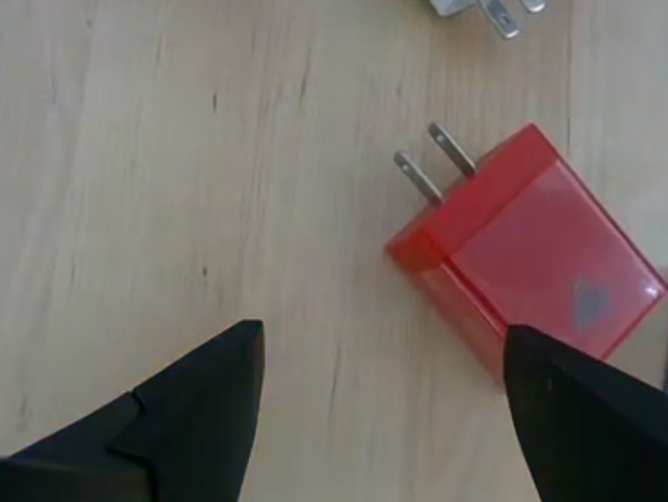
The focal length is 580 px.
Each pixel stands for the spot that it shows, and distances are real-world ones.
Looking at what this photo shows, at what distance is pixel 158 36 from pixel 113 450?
0.423ft

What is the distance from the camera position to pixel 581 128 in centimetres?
17.9

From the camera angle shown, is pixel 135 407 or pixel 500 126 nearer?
pixel 135 407

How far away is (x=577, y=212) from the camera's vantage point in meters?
0.143

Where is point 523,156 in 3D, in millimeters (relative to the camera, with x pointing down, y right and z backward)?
(-23, 47, -143)

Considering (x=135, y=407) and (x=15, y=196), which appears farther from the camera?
(x=15, y=196)

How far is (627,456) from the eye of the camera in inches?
2.72

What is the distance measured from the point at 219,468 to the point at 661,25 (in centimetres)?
19.7

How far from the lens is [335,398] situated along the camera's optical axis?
154 mm

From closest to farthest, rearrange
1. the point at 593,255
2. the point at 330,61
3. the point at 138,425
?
the point at 138,425 < the point at 593,255 < the point at 330,61

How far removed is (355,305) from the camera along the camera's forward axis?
0.158m

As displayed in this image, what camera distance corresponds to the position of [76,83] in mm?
152

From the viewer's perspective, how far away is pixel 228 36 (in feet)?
0.531

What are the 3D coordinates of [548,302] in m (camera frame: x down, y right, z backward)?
(0.012, 0.051, -0.138)

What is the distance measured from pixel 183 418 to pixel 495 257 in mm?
91

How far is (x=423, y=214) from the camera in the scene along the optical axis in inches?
6.06

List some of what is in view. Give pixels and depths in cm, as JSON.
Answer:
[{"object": "red plug block", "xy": [527, 250], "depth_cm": 13.9}]
